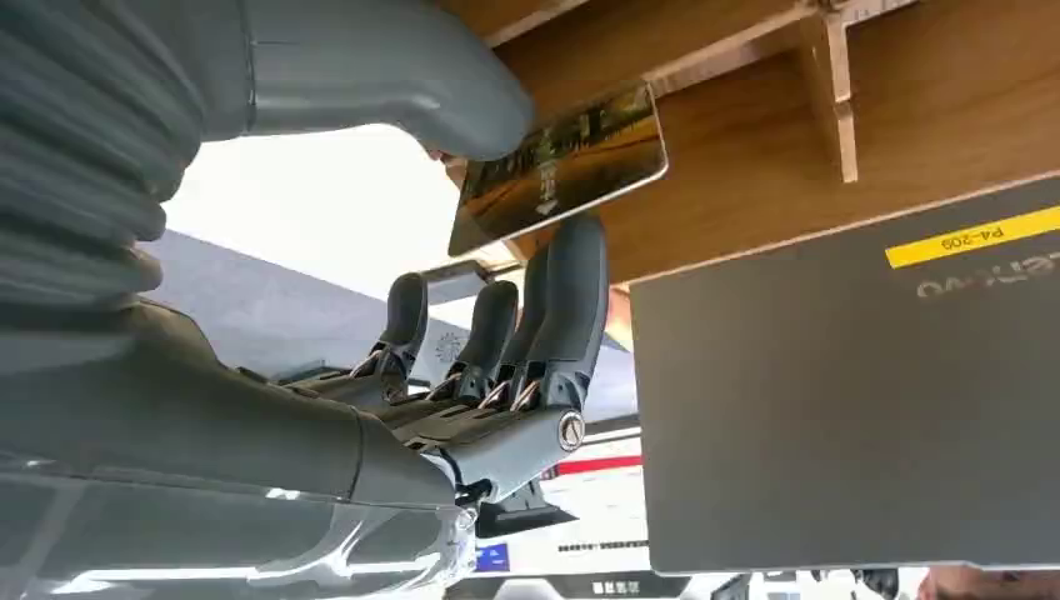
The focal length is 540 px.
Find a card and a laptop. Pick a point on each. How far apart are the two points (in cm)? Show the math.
Card: at (558, 164), depth ≈ 13.2 cm
Laptop: at (850, 400), depth ≈ 26.1 cm
Offset across the image ≈ 16.9 cm
Depth offset = 26.1 - 13.2 = 12.9 cm
Distance = √(offset across the image² + depth offset²) = √(16.9² + 12.9²) = 21.3 cm
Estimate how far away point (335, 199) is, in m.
0.367
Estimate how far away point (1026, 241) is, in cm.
25.4
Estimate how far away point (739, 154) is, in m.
0.170
